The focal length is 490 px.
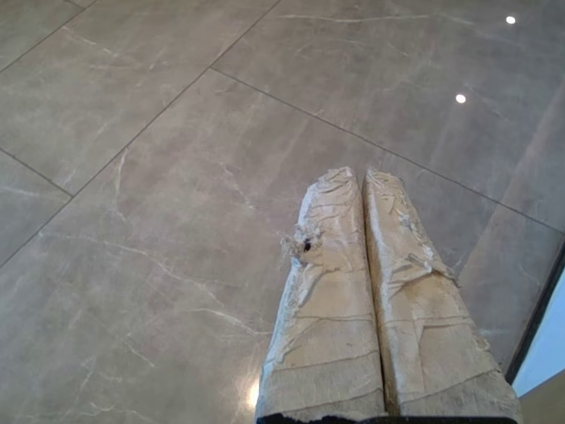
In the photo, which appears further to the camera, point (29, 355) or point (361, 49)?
point (361, 49)

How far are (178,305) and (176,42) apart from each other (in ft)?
2.142

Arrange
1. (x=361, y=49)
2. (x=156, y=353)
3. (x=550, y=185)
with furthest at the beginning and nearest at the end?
(x=361, y=49) → (x=550, y=185) → (x=156, y=353)

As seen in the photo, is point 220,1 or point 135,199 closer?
point 135,199

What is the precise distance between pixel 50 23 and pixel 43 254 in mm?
657

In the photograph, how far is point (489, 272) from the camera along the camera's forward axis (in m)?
0.801

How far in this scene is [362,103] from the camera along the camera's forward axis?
3.337ft

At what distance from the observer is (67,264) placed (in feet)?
2.882

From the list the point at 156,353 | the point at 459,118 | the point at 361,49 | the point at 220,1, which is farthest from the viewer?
the point at 220,1

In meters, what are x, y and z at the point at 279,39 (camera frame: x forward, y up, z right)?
(1.142, 0.402, -0.007)

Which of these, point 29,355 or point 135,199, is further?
point 135,199

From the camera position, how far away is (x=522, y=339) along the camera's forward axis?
0.738 m

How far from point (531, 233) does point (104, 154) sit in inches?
32.41

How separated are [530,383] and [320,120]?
62.6 centimetres

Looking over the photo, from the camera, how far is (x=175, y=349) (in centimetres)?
78.2

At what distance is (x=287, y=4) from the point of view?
120.8 centimetres

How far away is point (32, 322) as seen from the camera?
828 millimetres

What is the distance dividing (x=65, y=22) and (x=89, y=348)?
84.4cm

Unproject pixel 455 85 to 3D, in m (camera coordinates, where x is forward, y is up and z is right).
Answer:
(1.026, 0.271, 0.368)

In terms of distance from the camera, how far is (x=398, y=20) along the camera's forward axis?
45.21 inches

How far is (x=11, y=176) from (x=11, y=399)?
437mm

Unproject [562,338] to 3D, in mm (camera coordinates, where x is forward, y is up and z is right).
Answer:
(537, -145, 319)

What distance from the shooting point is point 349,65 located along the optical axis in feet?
3.543
